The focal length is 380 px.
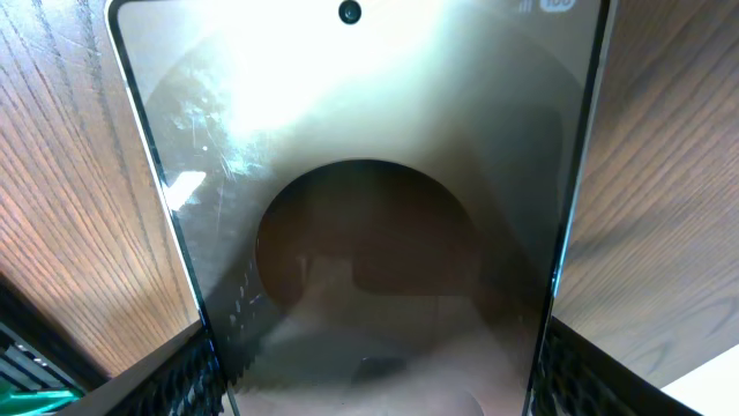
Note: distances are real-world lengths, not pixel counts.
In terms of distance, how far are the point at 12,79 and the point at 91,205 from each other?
3.15 inches

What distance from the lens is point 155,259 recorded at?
26.0cm

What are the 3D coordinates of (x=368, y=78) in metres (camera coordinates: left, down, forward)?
(0.001, -0.021, 0.060)

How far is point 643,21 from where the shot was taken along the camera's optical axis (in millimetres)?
165

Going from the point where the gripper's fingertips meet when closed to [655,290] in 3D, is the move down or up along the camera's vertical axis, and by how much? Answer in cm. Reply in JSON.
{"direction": "down", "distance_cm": 4.1}

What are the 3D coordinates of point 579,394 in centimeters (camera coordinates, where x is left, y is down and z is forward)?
(-4.4, 4.0, 7.9)

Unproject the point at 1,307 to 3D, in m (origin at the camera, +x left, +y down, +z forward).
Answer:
(0.277, 0.074, 0.278)

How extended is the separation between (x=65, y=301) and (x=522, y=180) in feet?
1.16

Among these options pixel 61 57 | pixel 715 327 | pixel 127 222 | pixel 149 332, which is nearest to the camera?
pixel 61 57

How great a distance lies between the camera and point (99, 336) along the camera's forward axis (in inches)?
13.02

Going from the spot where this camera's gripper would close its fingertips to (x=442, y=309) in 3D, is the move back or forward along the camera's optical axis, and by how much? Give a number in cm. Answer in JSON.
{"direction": "back", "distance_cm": 1.7}

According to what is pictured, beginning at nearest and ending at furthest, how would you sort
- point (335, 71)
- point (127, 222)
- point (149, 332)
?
1. point (335, 71)
2. point (127, 222)
3. point (149, 332)

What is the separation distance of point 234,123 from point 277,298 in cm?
3.7

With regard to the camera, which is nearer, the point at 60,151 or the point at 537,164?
the point at 537,164

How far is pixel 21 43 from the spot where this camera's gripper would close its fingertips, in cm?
18.4

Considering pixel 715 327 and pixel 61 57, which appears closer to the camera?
pixel 61 57

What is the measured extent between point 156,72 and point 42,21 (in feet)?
0.45

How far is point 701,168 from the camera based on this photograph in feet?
0.77

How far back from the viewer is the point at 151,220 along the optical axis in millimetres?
233

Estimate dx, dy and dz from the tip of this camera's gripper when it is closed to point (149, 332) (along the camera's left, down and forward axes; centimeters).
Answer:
(19.7, 7.5, 23.4)

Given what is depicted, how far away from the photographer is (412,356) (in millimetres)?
84

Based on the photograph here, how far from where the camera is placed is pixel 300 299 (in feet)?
0.26

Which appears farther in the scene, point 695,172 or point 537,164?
point 695,172

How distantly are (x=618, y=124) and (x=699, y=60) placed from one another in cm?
4.2

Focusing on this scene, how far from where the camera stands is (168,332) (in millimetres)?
332

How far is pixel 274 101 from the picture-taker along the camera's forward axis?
62 millimetres

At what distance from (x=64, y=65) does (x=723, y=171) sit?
1.202 feet
